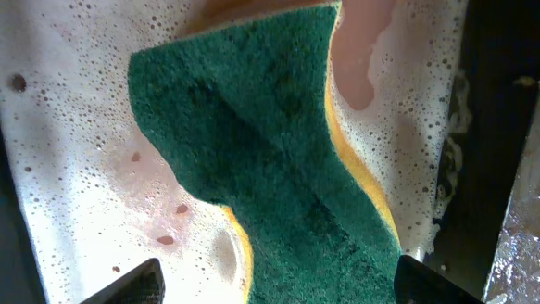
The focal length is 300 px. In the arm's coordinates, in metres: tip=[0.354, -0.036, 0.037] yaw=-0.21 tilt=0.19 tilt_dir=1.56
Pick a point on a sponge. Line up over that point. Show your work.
Sponge: at (230, 86)
Spot straight below the gripper: (282, 225)
Offset right in the picture: about -0.015 m
Offset up in the picture: about 0.057 m
Picture right, in the arm's axes = (cos(yaw), sin(yaw)) = (cos(-0.21), sin(-0.21)) = (0.978, -0.208)
Picture up, in the arm's axes = (-sin(yaw), cos(yaw)) = (0.208, 0.978)
Move = offset right * picture right + offset up * picture up = -0.015 * (0.978, -0.208) + 0.057 * (0.208, 0.978) = (-0.003, 0.059) m
Goal = tip + move = (0.354, -0.036) + (-0.003, 0.059) = (0.351, 0.023) m
Distance to move = sqrt((-0.003)^2 + 0.059^2) = 0.059 m
Lined up to begin with (within 0.02 m)? 0.059 >= 0.02, so no
